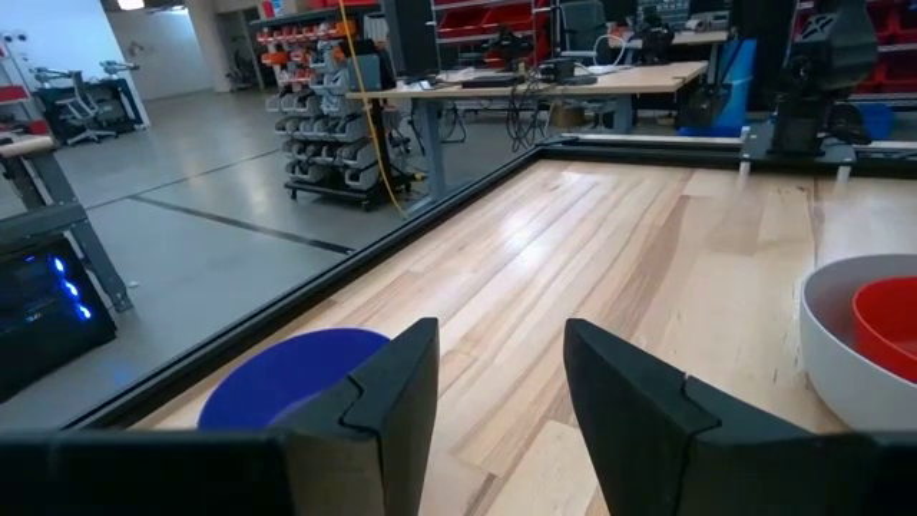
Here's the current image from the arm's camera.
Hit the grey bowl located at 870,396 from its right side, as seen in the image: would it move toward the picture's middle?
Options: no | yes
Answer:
yes
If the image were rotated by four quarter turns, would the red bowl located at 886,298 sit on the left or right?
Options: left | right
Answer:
right
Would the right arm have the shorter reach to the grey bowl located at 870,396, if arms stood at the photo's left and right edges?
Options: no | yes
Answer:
yes
